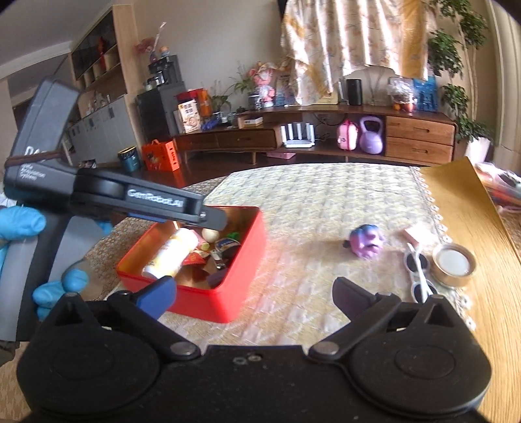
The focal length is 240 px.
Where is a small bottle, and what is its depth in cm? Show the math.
Location: (167, 263)
Edge pixels: (160, 247), (181, 265)
Size in the image = √((181 - 160)² + (265 - 247)²) = 28 px
Real size ≈ 4.2 cm
Depth = focal length · real size / size in the image = 240 · 4.2 / 28 = 36.0 cm
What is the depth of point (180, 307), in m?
0.292
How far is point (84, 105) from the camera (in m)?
3.072
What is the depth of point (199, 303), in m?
0.271
